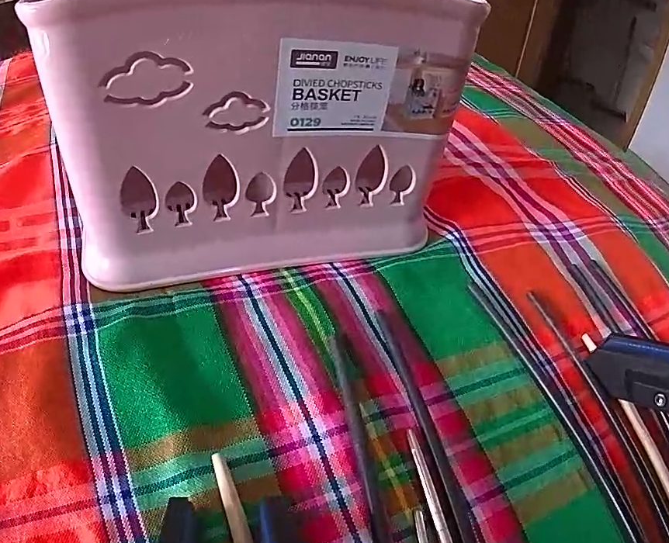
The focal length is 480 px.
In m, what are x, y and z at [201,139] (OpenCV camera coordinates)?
(-0.039, -0.043, 0.143)

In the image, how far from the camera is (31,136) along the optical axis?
24.3 cm

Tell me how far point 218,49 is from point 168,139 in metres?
0.033

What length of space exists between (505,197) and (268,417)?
0.186 meters

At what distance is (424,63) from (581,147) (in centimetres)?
27.5

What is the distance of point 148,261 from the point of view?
165mm

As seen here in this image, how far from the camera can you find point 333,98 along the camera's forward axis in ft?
0.487

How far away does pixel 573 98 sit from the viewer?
10.059 ft

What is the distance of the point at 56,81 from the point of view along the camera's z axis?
0.369ft

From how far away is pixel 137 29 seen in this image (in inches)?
4.35

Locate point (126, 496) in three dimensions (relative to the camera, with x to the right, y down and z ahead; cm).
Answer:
(-5.6, 6.0, 10.9)

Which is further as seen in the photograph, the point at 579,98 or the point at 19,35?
the point at 579,98

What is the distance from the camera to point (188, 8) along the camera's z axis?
0.111m

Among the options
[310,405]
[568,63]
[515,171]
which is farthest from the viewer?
[568,63]

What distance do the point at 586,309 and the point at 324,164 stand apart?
13.5 cm

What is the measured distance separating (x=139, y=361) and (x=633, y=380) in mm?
177

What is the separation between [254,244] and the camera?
0.586 feet

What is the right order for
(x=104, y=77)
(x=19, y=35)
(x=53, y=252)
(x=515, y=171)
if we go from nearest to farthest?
(x=104, y=77) < (x=53, y=252) < (x=515, y=171) < (x=19, y=35)

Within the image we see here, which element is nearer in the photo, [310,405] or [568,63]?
[310,405]

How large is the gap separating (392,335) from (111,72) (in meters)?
0.122

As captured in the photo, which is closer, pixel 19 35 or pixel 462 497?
pixel 462 497

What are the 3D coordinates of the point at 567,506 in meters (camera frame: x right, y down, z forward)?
(0.082, 0.070, 0.132)

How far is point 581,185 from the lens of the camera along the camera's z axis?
0.296 metres
